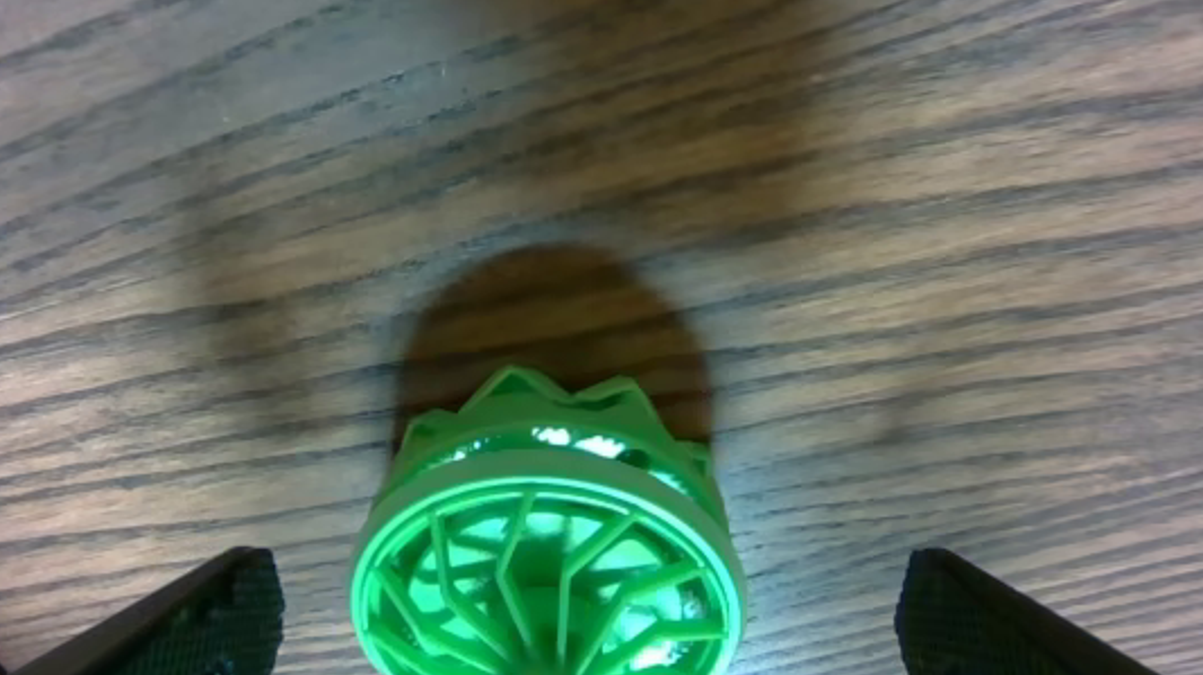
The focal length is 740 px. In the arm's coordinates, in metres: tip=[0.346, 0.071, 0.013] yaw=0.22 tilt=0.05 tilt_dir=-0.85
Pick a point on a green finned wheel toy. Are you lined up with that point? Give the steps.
Green finned wheel toy: pixel (551, 576)
Spot straight below the gripper: (576, 591)
Error right in the picture ≈ -0.003 m
Error up in the picture ≈ 0.006 m
Picture right, in the arm's axes = (cos(yaw), sin(yaw)) = (cos(0.22), sin(0.22)) = (0.976, 0.218)
Picture up, in the arm's axes = (-sin(yaw), cos(yaw)) = (-0.218, 0.976)
Move = error right × picture right + error up × picture up = -0.003 × (0.976, 0.218) + 0.006 × (-0.218, 0.976) = (-0.004, 0.005) m
Target = tip + move = (0.346, 0.071) + (-0.004, 0.005) = (0.342, 0.076) m
Distance to move = √((-0.004)² + 0.005²) = 0.006 m
Lined up (within 0.02 m)? 0.006 < 0.02, so yes
